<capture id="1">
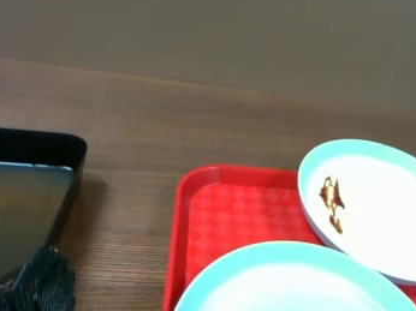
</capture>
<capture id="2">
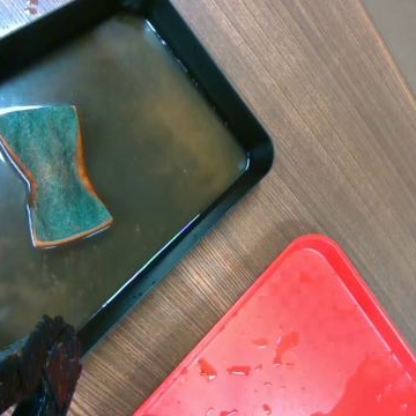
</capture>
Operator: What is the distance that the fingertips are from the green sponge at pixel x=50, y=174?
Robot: 216 mm
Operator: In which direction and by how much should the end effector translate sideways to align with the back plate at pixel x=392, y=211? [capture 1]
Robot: Right: 130 mm
